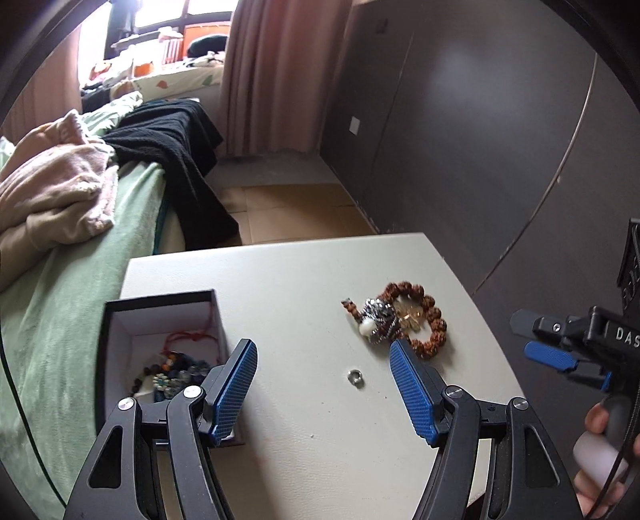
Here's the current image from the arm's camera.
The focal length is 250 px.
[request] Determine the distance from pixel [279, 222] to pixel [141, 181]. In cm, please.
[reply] Approximately 69.4 cm.
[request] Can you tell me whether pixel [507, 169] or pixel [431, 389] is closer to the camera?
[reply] It looks like pixel [431, 389] is nearer.
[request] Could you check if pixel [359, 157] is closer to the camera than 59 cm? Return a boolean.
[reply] false
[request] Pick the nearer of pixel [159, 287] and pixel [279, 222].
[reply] That's pixel [159, 287].
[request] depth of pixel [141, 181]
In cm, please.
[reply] Maybe 37.0 cm.
